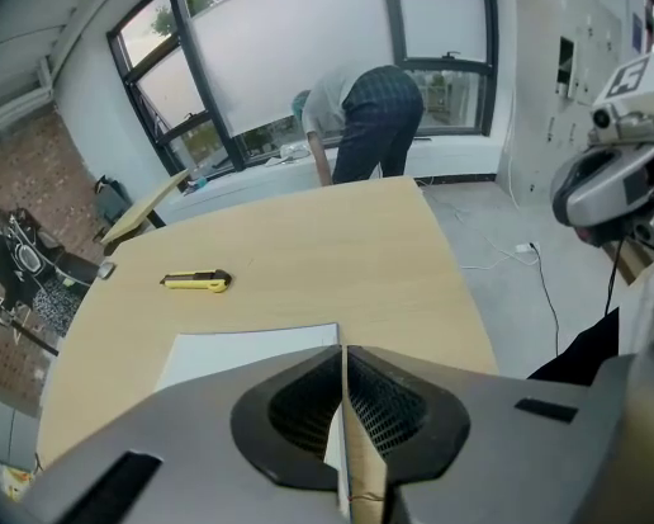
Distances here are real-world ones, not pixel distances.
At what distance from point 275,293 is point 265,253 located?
0.08 metres

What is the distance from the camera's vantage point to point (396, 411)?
0.220ft

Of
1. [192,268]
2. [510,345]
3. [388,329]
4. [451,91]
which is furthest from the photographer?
[451,91]

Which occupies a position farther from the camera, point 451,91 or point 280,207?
point 451,91

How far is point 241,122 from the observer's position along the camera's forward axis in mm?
1546

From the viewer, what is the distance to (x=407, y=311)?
0.17 metres

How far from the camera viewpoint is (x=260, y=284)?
0.774 ft

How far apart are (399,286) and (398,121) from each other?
730mm

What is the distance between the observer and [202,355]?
183mm

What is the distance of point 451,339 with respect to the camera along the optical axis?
145 mm

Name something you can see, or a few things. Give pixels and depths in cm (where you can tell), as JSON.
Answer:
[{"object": "person", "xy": [368, 123], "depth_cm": 61.0}, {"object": "large windows", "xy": [301, 34]}]

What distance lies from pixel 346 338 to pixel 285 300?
0.08m

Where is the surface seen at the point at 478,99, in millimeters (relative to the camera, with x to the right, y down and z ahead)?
(1399, -1533, 1136)

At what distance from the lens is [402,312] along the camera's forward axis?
0.17 meters

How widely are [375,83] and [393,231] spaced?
2.220 feet

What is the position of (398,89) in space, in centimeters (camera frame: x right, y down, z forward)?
(25.4, -63.9, 52.9)

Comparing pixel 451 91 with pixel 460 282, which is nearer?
pixel 460 282

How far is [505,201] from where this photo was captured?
1.23 metres
